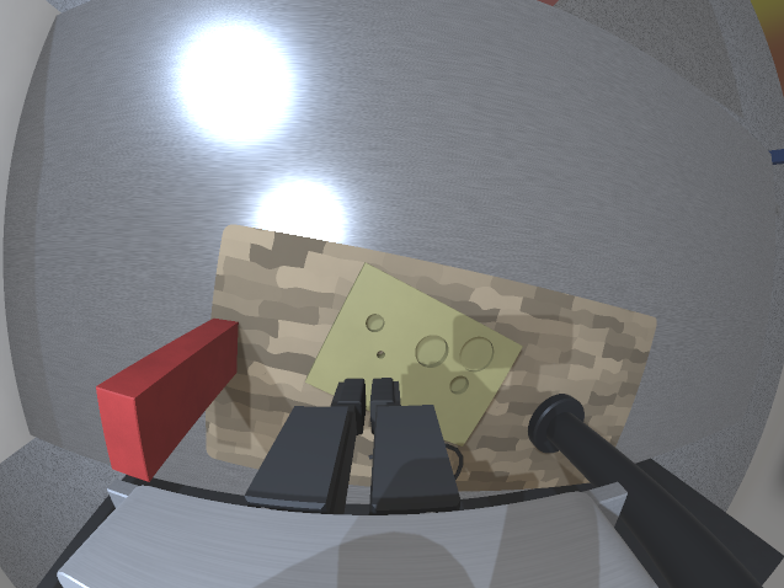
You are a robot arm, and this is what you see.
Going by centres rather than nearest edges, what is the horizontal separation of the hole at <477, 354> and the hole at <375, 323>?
12.6 centimetres.
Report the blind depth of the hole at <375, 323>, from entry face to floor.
1.2 centimetres.
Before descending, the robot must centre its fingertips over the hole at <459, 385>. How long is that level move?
15.1 centimetres.
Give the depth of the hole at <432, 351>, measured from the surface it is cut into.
1.2 centimetres.
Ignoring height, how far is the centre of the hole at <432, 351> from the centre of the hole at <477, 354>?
5.5 centimetres.
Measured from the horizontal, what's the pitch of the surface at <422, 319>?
0 degrees.
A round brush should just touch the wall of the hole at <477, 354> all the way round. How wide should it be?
4.4 centimetres.
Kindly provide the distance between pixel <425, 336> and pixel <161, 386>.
27.0 centimetres.
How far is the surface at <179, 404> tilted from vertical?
0 degrees.
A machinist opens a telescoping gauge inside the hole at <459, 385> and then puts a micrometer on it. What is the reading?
2.4 centimetres.
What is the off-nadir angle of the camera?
10 degrees.
